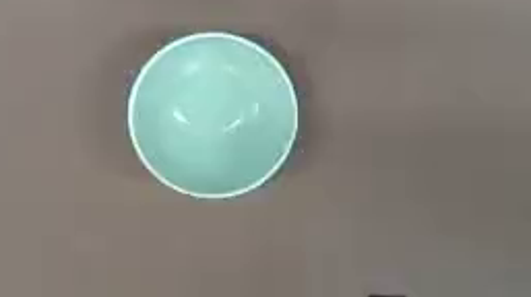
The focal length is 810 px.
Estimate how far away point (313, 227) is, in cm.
63.7
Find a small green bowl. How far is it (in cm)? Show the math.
Position in the image: (213, 114)
Edges: (127, 115), (298, 115)
Span in the image = 298 - 127 = 171 px
Actual span ≈ 12.8 cm
Distance from the camera = focal length · actual span / span in the image = 810 · 12.8 / 171 = 60.6 cm
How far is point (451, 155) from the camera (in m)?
0.626
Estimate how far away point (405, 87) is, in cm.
62.0
